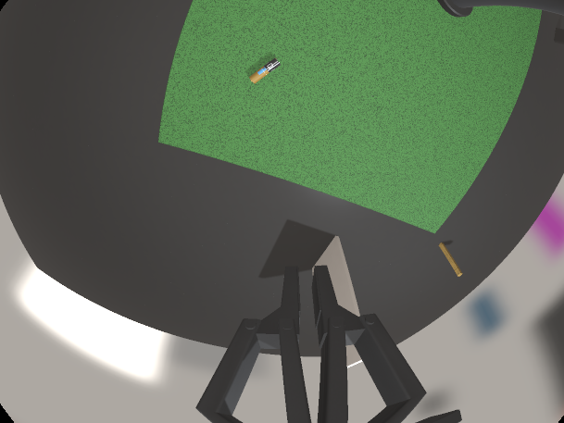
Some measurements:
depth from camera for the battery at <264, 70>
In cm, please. about 27.0 cm
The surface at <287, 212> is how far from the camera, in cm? about 162.1 cm
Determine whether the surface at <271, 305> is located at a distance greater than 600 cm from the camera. no
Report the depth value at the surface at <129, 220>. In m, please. about 1.670 m
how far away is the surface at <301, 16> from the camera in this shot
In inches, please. about 8.9 in
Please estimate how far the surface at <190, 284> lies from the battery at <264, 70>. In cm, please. about 244.9 cm
